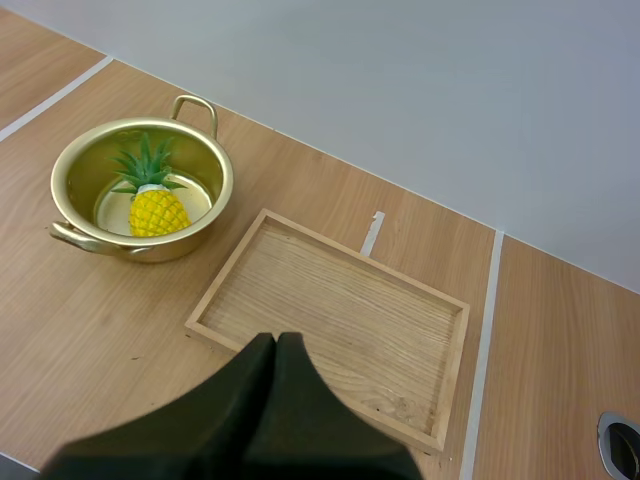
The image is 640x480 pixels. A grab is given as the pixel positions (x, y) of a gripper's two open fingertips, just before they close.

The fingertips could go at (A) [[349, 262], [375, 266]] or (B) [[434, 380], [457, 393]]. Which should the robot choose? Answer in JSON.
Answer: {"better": "B", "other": "too_narrow"}

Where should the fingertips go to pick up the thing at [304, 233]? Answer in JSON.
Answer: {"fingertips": [[364, 290], [402, 260]]}

